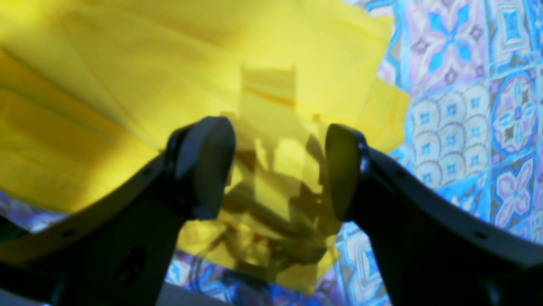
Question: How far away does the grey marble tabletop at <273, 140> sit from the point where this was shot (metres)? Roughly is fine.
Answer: Not in view.

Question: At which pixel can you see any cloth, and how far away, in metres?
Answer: <127, 85>, 0.14 m

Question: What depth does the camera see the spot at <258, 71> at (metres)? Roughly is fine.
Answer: 0.16 m.

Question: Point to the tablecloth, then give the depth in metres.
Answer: <466, 106>, 0.22 m

